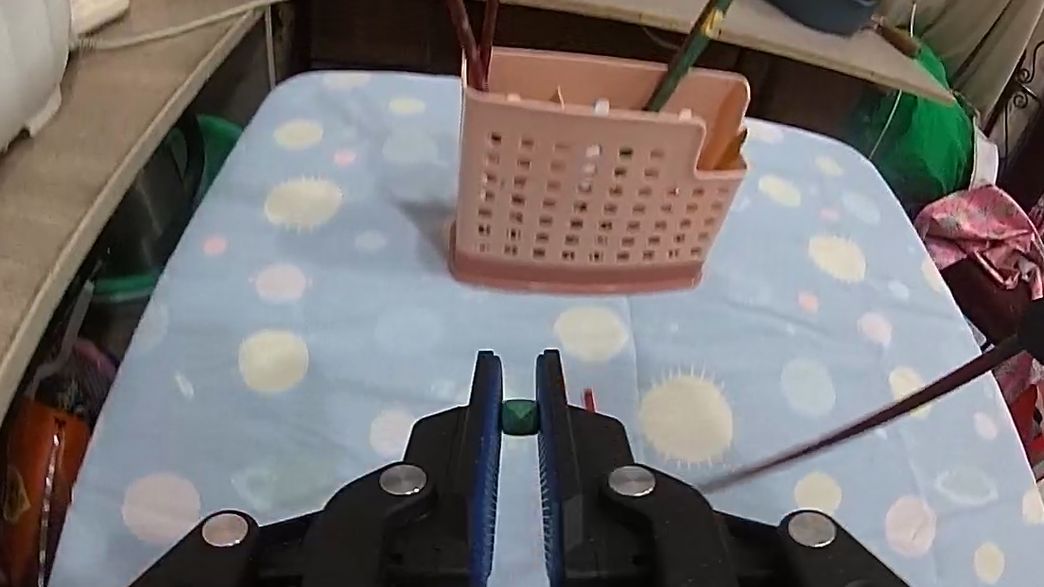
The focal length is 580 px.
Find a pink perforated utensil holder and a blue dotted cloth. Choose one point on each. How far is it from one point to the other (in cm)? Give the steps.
Pink perforated utensil holder: pixel (576, 197), depth ≈ 35.1 cm
Blue dotted cloth: pixel (308, 320), depth ≈ 35.5 cm
Difference in the image plane ≈ 18.8 cm
Depth difference = 35.5 − 35.1 = 0.4 cm
Straight-line distance = √(difference in the image plane² + depth difference²) = √(18.8² + 0.4²) = 18.8 cm
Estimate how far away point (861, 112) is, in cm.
101.3
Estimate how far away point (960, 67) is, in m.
1.197
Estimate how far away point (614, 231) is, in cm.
37.4
